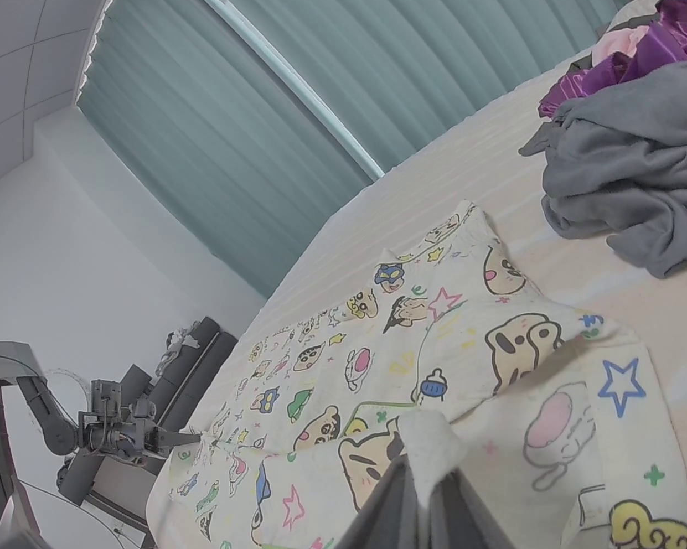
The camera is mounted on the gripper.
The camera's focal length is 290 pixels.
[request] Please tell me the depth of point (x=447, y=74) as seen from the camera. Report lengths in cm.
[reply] It's about 117.4 centimeters away.
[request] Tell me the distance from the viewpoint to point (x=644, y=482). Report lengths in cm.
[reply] The camera is 4.5 centimeters from point (x=644, y=482).
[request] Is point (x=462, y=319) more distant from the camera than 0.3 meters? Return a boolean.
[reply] False
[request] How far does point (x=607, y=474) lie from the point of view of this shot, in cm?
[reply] Looks like 5.8 centimeters.
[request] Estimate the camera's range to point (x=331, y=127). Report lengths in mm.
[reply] Looks like 1529 millimeters.
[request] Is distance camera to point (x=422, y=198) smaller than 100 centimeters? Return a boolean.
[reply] True
